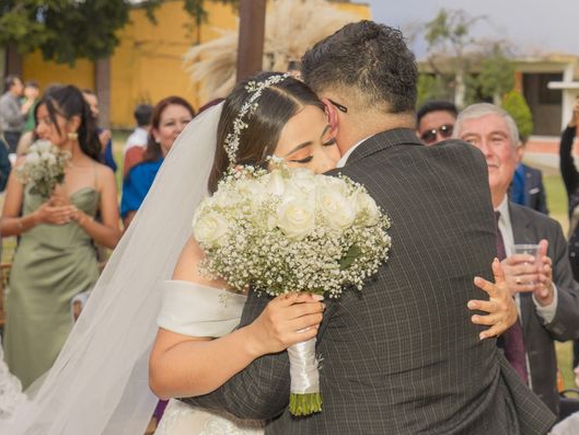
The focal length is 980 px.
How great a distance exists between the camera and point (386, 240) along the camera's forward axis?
228 centimetres

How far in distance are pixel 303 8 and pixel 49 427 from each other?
12.5 ft

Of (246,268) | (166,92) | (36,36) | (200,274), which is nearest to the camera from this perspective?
(246,268)

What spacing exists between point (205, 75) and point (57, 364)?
3316 mm

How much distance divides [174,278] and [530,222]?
1868 millimetres

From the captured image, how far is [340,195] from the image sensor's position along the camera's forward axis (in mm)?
2234

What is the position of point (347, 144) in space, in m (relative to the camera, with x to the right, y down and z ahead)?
(0.16, -0.20, 2.65)

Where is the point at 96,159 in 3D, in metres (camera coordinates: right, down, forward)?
(-1.38, -0.41, 6.98)

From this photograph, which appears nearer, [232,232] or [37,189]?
[232,232]

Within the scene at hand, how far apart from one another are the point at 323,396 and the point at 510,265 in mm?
1194

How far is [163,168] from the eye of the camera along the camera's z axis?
3504 mm

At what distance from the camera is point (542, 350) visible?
400 centimetres

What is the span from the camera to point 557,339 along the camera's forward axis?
13.2 ft

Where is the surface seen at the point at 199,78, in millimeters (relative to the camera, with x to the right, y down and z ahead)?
(-618, -957, 6746)

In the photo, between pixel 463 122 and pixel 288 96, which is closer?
pixel 288 96

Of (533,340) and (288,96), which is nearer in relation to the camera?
(288,96)

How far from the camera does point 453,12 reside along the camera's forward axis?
32.6 m

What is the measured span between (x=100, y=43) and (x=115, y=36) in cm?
163

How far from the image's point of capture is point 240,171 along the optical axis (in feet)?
8.64

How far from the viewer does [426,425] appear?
2426 mm

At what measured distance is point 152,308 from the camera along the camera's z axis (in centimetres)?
351

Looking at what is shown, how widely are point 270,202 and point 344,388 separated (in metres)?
0.52

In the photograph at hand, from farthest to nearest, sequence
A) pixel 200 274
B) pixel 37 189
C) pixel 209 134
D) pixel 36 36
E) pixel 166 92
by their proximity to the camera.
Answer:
pixel 166 92
pixel 36 36
pixel 37 189
pixel 209 134
pixel 200 274
